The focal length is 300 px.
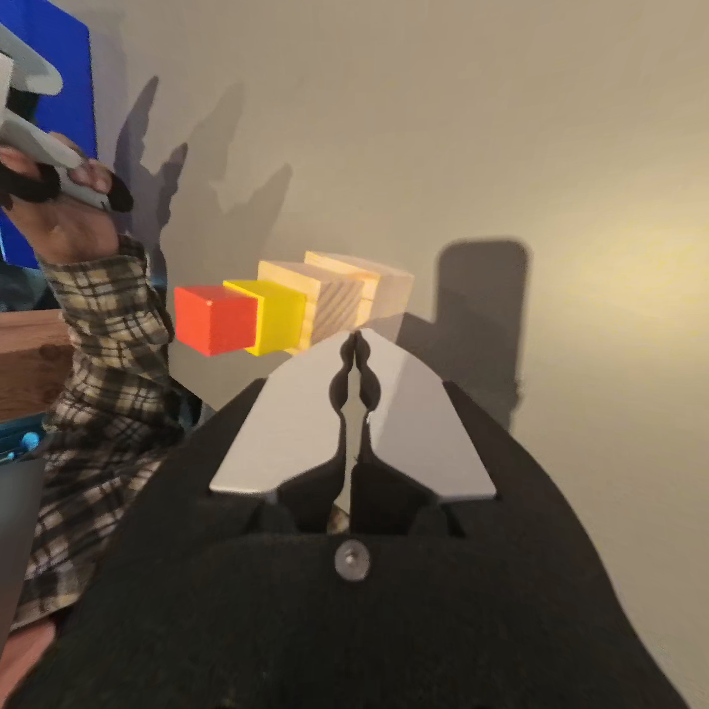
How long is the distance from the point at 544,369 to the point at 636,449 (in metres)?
0.056

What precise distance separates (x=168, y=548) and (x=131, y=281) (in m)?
0.361

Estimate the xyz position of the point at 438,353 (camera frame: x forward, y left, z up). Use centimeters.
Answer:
(19.7, -5.6, 0.1)

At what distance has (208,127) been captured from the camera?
0.884 ft

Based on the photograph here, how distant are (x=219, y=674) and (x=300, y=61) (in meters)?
0.299

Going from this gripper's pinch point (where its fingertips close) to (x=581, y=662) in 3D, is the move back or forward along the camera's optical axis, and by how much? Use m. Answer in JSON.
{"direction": "back", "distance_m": 0.104}

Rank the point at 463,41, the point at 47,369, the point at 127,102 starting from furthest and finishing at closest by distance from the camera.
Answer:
the point at 47,369
the point at 127,102
the point at 463,41

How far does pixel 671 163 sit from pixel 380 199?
0.453ft

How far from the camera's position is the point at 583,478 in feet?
0.546

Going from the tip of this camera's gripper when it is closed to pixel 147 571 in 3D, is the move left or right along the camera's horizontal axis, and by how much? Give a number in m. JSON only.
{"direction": "left", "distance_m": 0.035}

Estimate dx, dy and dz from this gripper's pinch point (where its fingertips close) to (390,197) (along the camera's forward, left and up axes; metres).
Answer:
(0.050, -0.024, 0.092)

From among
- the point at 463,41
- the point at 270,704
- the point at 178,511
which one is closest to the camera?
the point at 270,704

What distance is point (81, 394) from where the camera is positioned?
0.399 metres

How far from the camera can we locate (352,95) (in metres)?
0.192

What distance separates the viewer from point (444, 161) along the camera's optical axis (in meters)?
0.172

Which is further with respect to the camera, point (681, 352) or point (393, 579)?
point (681, 352)

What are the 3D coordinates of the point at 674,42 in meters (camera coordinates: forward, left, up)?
(0.118, -0.127, 0.124)

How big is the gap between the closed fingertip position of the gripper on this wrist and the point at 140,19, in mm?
402

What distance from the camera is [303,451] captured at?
0.236 feet

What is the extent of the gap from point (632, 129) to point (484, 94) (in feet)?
0.230

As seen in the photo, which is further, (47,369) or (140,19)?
(47,369)

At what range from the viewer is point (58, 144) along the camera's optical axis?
0.700 ft

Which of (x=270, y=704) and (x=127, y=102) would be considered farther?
(x=127, y=102)

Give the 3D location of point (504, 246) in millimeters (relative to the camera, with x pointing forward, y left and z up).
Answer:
(164, -83, 60)

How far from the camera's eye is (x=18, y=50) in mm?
216

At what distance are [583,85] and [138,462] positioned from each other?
53.8 cm

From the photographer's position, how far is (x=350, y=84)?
19.2 centimetres
